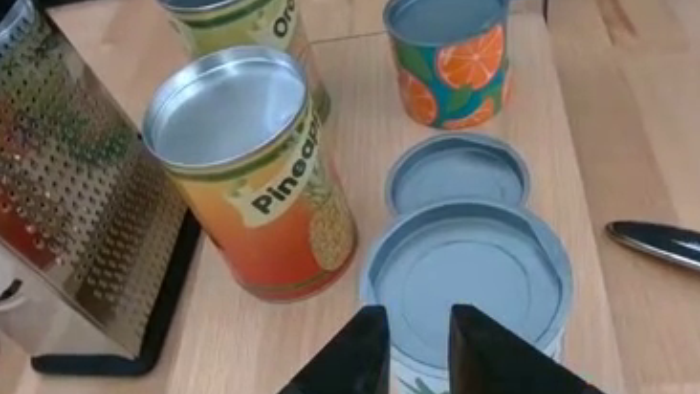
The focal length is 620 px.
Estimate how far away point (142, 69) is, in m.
0.526
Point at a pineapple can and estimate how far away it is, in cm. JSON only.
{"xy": [247, 157], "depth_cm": 22.3}
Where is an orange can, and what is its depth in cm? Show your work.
Location: (448, 46)
Endpoints: (393, 50), (505, 50)
Size in the image = 505 - 393 = 112 px
Real size: about 5.8 cm
Distance = focal length * real size / size in the image = 620 * 5.8 / 112 = 32.1 cm
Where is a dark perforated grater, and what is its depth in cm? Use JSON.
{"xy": [48, 157], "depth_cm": 28.7}
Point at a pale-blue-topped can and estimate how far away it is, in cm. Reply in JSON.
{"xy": [467, 280], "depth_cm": 19.7}
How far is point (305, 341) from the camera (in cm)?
28.4
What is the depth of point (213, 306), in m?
0.305
